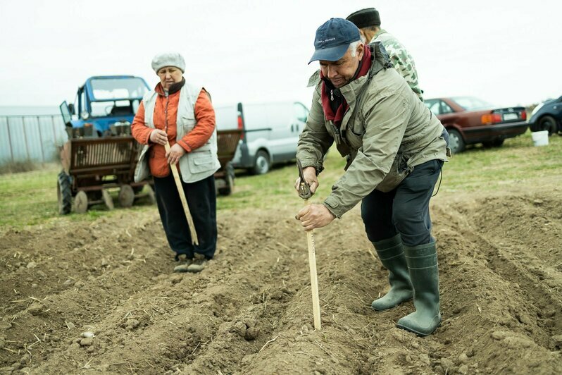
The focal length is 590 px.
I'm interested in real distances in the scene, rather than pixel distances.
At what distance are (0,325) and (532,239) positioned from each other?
4.50 m

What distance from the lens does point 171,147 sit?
5.26 metres

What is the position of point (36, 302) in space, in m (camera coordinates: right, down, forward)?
(-1.93, 0.91, 4.65)

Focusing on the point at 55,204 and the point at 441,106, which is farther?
the point at 441,106

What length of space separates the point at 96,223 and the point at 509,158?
8.78m

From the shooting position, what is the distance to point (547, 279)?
431 centimetres

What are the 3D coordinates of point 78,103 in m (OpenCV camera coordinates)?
(-4.13, -1.70, 11.98)

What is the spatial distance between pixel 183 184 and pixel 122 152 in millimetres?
4371

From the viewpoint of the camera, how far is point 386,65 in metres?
3.38

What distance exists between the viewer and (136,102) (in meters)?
11.7

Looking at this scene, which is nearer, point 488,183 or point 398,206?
point 398,206

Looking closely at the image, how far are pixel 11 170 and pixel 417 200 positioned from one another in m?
21.3

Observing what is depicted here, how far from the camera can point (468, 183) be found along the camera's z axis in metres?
9.38

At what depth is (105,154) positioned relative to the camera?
931 cm

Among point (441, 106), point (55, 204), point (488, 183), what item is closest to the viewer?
point (488, 183)

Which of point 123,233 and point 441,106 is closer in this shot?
point 123,233

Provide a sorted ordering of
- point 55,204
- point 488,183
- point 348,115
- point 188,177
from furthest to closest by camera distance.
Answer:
1. point 55,204
2. point 488,183
3. point 188,177
4. point 348,115

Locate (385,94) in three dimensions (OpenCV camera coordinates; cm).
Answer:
(57, -51, 322)

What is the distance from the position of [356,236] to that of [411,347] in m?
2.78

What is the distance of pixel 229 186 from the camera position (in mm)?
11070

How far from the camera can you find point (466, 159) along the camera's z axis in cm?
1304

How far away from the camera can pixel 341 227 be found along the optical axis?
685 centimetres

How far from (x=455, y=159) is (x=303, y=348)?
10859 millimetres
